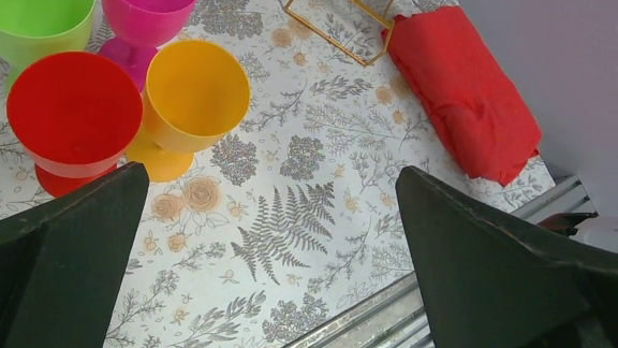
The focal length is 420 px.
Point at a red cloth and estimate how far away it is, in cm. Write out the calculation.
Position in the image: (483, 121)
Edges: (417, 15), (516, 176)
Span in pixels = √((516 - 417)² + (176 - 15)²) = 189 px
Real span ≈ 30.8 cm
Distance from the camera = focal length × real span / span in pixels = 420 × 30.8 / 189 = 68.4 cm
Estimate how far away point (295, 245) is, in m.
0.485
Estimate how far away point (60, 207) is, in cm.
9.9
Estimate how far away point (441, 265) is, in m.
0.112
